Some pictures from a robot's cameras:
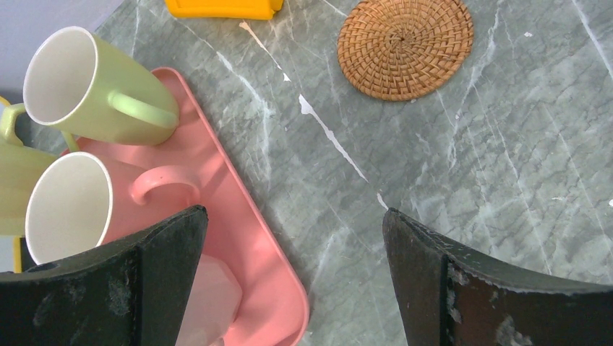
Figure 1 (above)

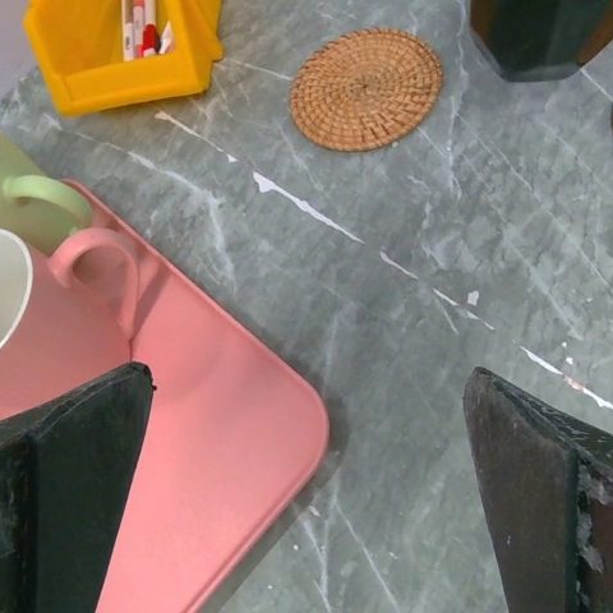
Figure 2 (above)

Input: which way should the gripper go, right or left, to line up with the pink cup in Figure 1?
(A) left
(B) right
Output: (A)
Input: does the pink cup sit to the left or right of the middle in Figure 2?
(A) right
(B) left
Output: (B)
